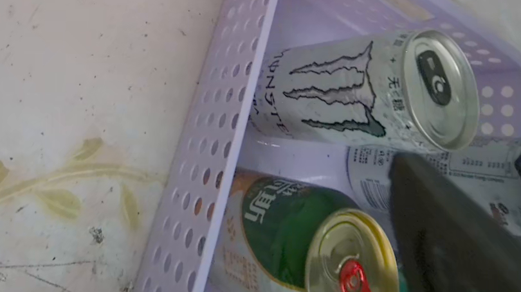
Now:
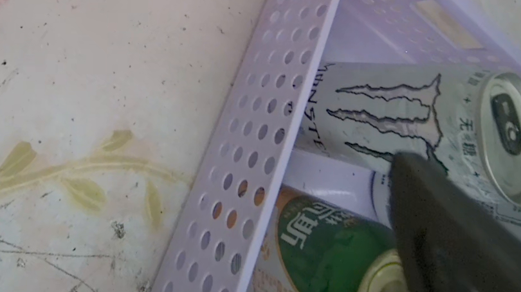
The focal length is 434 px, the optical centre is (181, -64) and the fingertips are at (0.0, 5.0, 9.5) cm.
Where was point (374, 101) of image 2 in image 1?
[320, 76]
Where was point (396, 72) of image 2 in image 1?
[337, 46]
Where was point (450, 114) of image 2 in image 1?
[380, 75]
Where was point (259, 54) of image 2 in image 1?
[219, 49]
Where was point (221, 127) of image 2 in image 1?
[189, 124]
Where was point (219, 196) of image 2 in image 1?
[188, 188]
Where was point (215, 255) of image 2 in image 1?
[185, 243]
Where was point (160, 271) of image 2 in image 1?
[141, 270]
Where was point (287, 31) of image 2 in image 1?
[240, 24]
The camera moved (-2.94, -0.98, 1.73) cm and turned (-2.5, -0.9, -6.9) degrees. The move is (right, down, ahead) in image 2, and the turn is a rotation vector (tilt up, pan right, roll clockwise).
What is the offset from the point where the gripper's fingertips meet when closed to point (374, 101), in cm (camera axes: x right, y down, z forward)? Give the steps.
Same point in image 1: (320, 76)
Lens distortion: small
With the camera's turn undone = (320, 76) rotated by (2.5, 0.9, 6.9) degrees = (309, 72)
Parallax in x = 309 − 374 = -65 px
Pixels from centre = 309 − 181 = 128 px
Depth = (focal length × move right − pixels from centre × move ahead) ÷ parallax = (434 × (-2.94) − 128 × 1.73) ÷ (-65) = (-1275.96 − 221.44) ÷ (-65) = -1497.4 ÷ (-65) = 23.0 cm
Right of the camera ≈ 10.3 cm
Down from the camera ≈ 8.2 cm
Offset = (right, down, depth) − fingertips = (10.3, 8.2, 23.0) − (0.0, 5.0, 9.5) = (10.3, 3.2, 13.5) cm
Is that point where the fingertips would close? no
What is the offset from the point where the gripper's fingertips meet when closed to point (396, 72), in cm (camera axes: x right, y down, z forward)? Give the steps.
Same point in image 1: (337, 46)
Lens distortion: small
With the camera's turn undone = (337, 46) rotated by (2.5, 0.9, 6.9) degrees = (330, 45)
Parallax in x = 330 − 396 = -66 px
Pixels from centre = 330 − 181 = 149 px
Depth = (focal length × move right − pixels from centre × move ahead) ÷ parallax = (434 × (-2.94) − 149 × 1.73) ÷ (-66) = (-1275.96 − 257.77) ÷ (-66) = -1533.73 ÷ (-66) = 23.2 cm
Right of the camera ≈ 11.6 cm
Down from the camera ≈ 6.9 cm
Offset = (right, down, depth) − fingertips = (11.6, 6.9, 23.2) − (0.0, 5.0, 9.5) = (11.6, 1.9, 13.7) cm
Is that point where the fingertips would close? no
